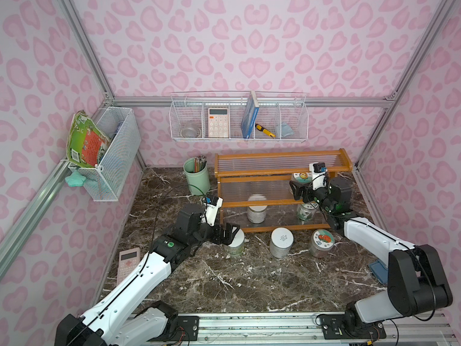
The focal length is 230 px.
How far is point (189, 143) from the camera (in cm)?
117.8
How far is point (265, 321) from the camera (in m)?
0.762
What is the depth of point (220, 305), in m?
0.800
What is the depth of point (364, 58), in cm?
86.4
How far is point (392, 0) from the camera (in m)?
0.730
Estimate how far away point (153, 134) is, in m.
1.117
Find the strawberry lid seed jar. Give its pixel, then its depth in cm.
(321, 238), 86.4 cm
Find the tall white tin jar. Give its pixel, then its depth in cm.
(281, 242), 84.5 cm
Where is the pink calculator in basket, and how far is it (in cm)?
(218, 118), 95.4 cm
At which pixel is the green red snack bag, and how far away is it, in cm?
(86, 140), 74.7 cm
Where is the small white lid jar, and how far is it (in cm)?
(257, 214), 94.4 cm
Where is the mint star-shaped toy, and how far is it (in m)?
(76, 179), 0.637 m
